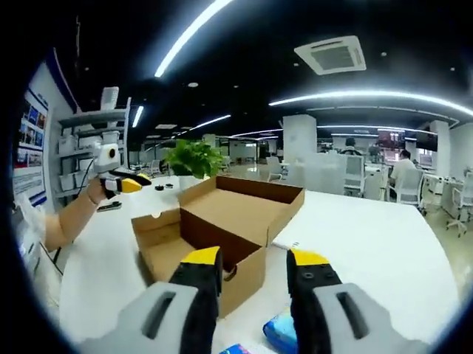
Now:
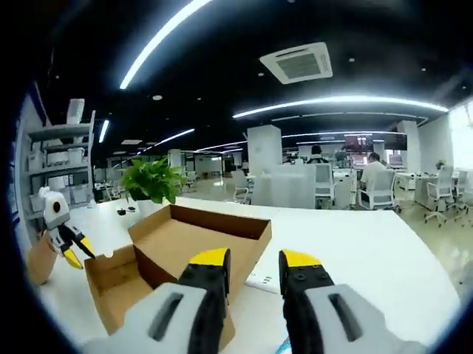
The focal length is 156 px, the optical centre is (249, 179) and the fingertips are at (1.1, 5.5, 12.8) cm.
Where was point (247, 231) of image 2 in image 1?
[281, 196]
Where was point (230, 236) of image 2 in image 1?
[266, 200]
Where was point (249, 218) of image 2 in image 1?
[286, 186]
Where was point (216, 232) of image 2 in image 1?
[256, 198]
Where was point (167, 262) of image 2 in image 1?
[213, 221]
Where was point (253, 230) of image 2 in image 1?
[287, 196]
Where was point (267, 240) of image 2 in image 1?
[299, 205]
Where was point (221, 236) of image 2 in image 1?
[259, 201]
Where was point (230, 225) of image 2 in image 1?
[268, 192]
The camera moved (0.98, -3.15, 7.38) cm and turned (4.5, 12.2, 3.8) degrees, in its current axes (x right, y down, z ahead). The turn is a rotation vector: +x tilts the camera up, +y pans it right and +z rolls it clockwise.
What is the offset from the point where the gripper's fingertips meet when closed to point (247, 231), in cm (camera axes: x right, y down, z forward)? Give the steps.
In image 1: (281, 196)
Lens distortion: too large to triangulate
Estimated depth ≈ 27.9 cm
Right of the camera ≈ -0.5 cm
Down from the camera ≈ 9.6 cm
Offset = (right, down, depth) - fingertips = (-0.5, 9.6, 27.9) - (1.1, 5.5, 12.8) = (-1.6, 4.1, 15.1) cm
Would the fingertips close on that exact spot? no
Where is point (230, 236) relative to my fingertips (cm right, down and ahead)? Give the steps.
In image 1: (266, 200)
Lens distortion: too large to triangulate
Estimated depth ≈ 28.7 cm
Right of the camera ≈ -3.8 cm
Down from the camera ≈ 11.1 cm
Offset = (right, down, depth) - fingertips = (-3.8, 11.1, 28.7) - (1.1, 5.5, 12.8) = (-4.9, 5.6, 15.9) cm
Would the fingertips close on that exact spot? no
